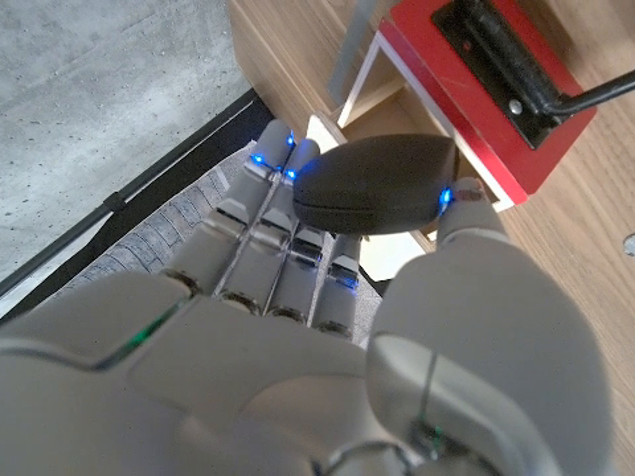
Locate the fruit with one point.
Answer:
fruit not visible
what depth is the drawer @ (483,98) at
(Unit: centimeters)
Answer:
14.0
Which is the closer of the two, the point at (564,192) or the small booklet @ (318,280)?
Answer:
not in this picture
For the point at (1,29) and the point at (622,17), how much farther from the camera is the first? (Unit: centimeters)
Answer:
18.7
